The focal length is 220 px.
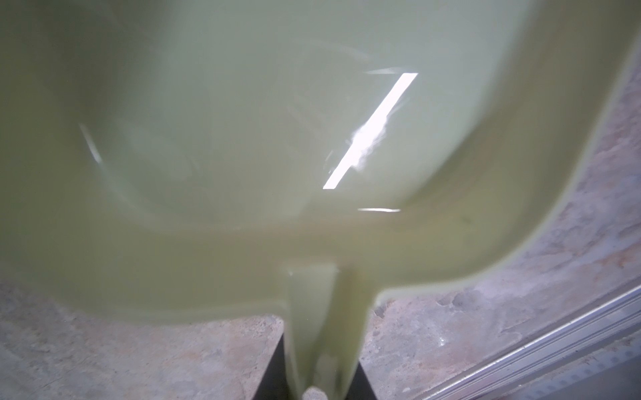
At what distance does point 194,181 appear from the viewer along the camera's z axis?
0.07m

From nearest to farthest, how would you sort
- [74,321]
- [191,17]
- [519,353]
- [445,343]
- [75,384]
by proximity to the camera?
[191,17], [74,321], [75,384], [445,343], [519,353]

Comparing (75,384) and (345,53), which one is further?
(75,384)

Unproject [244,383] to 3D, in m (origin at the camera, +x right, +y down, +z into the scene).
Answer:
(-0.042, 0.103, 0.144)

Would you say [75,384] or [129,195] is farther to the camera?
[75,384]

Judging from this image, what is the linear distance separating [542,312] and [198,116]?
0.754 ft

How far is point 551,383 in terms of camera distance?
22.1 centimetres

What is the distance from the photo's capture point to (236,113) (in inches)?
2.46

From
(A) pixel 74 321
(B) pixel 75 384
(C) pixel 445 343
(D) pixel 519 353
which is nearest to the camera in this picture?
(A) pixel 74 321

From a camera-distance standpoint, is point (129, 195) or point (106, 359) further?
point (106, 359)

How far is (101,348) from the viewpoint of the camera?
107mm

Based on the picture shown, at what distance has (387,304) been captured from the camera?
12.3cm

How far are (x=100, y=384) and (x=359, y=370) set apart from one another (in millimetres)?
147

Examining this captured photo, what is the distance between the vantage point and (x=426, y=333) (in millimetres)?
146

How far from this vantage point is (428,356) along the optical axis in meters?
0.16

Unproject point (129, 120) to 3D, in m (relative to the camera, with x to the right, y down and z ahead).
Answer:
(-0.051, -0.024, 0.063)

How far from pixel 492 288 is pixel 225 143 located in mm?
157

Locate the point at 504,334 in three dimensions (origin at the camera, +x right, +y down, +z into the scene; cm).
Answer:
(14.2, 8.3, 16.2)

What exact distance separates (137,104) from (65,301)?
0.273 feet

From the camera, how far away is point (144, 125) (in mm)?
63

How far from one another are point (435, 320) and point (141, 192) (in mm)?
164

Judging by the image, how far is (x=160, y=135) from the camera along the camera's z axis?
0.212 ft
